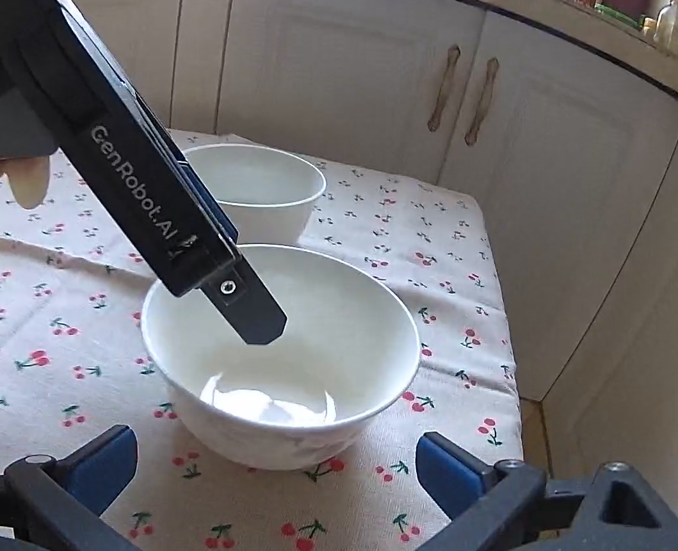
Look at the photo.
(1) please estimate depth for pixel (490,270)
Roughly is fine.
Solution: about 38 cm
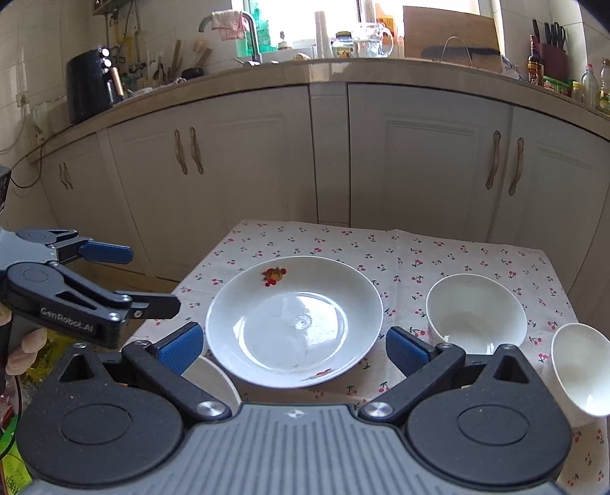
(2) please estimate depth for pixel (284,387)
Roughly is fine.
Solution: about 21 cm
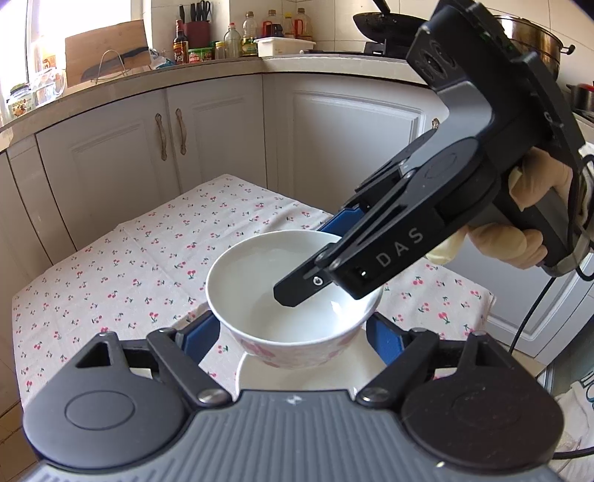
(3) please estimate depth for pixel (378,145)
Roughly is fine.
Solution: about 73 cm
